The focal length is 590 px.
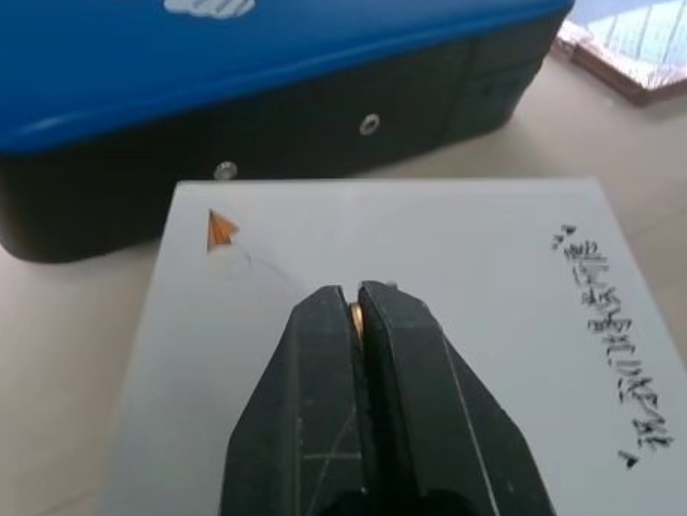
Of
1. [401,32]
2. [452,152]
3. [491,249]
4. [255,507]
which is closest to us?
[255,507]

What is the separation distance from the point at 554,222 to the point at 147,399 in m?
0.106

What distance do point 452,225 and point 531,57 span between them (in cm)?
23.2

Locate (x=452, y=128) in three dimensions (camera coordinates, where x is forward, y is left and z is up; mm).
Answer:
(359, -64, 76)

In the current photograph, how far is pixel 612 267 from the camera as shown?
0.146 meters

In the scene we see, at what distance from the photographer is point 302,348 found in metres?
0.074

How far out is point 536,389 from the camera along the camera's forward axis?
123 millimetres

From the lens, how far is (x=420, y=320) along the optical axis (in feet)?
0.263

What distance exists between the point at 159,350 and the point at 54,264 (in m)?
0.203

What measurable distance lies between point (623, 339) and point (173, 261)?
0.103 meters

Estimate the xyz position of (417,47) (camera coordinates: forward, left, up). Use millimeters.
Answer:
(282, -34, 98)

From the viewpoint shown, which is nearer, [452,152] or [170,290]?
[170,290]

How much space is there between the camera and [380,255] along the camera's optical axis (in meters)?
0.142

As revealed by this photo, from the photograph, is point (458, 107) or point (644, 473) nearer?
point (644, 473)

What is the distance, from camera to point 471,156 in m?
0.376

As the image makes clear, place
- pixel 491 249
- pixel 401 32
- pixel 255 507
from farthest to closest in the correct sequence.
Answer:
pixel 401 32 > pixel 491 249 > pixel 255 507

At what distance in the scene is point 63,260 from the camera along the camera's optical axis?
291 millimetres

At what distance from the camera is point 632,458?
0.114 metres

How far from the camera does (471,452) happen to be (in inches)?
2.44

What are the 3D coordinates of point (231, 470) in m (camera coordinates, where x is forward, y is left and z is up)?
(0.061, 0.012, -0.022)

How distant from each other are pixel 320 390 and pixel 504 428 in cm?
2.0

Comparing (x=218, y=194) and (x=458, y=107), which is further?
(x=458, y=107)

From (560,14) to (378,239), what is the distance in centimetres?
24.3
